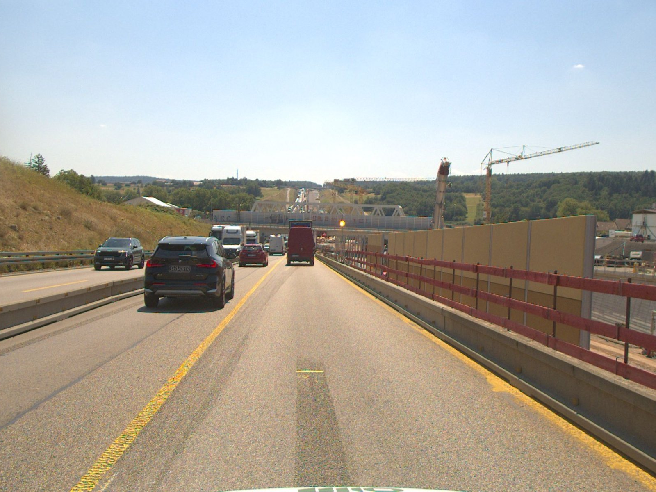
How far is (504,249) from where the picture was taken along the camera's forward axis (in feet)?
92.1

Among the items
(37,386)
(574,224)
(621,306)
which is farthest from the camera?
(621,306)

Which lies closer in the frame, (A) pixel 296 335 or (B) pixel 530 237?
(A) pixel 296 335

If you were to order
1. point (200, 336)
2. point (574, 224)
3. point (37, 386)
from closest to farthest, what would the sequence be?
point (37, 386)
point (200, 336)
point (574, 224)

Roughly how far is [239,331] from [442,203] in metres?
58.8

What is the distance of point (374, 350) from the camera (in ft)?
31.8

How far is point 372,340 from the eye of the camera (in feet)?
35.0

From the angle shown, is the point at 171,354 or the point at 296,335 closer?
the point at 171,354

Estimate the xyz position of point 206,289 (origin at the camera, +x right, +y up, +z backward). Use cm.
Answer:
(-263, -89, -1428)

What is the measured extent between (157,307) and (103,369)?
306 inches

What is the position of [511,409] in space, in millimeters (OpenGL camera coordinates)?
(1746, -1489, -6365)

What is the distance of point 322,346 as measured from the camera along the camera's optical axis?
10.1m

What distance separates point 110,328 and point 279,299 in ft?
23.8

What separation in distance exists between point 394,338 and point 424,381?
349cm

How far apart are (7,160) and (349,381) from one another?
6206 cm

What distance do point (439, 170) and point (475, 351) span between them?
59832 millimetres

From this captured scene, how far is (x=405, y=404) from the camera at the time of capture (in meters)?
6.41

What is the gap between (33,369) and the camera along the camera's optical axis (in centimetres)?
787

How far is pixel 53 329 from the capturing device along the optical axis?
11.4 meters

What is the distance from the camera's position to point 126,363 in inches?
327

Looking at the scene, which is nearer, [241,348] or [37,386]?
[37,386]

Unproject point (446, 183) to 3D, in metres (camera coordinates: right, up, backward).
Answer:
(12.12, 6.09, -67.96)

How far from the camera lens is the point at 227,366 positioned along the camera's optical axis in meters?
8.26
